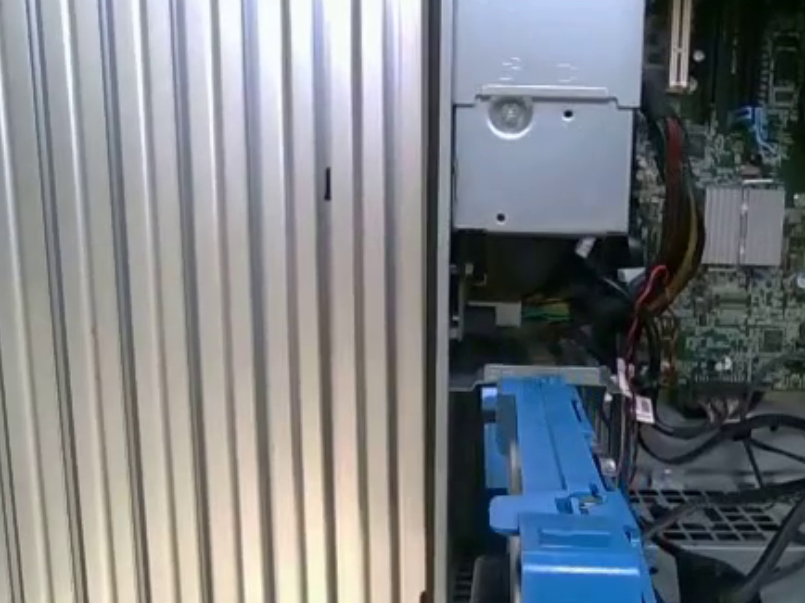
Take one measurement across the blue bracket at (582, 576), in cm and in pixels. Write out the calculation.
Real size ≈ 2.0 cm
Endpoints: (517, 587), (645, 567)
Apparent size = √((645 − 517)² + (587 − 567)²) = 130 px
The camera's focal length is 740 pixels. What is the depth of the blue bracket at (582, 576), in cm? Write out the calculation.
Depth = focal length × real size / apparent size = 740 × 2.0 / 130 = 11.4 cm
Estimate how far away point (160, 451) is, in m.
0.47
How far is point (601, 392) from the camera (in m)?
0.30
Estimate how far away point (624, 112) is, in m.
0.27
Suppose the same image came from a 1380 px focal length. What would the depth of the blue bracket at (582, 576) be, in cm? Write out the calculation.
Depth = focal length × real size / apparent size = 1380 × 2.0 / 130 = 21.2 cm
